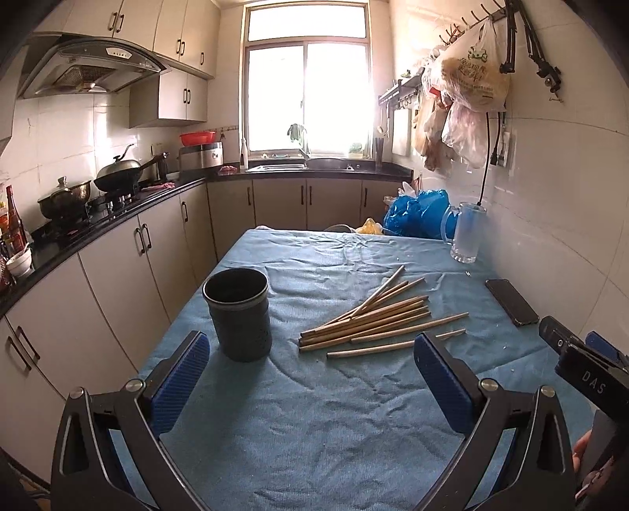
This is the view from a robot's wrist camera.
Of the blue tablecloth located at (315, 413) and the point at (470, 274), nearest the camera position is the blue tablecloth located at (315, 413).
Looking through the camera, the dark cylindrical holder located at (239, 315) is about 25 cm away.
The point at (416, 121) sits 111 cm from the camera.
Of the point at (476, 102) and the point at (150, 234), the shallower in depth is the point at (476, 102).
The straight-line distance between the blue tablecloth located at (315, 413) and the dark cylindrical holder located at (239, 315) is 14 cm.
The camera sees the point at (361, 442) at a depth of 20 cm.
The point at (228, 71) and the point at (181, 227) differ in depth, and the closer of them is the point at (181, 227).
Measured point to point, the point at (228, 71) and the point at (476, 102) are 207 cm apart.
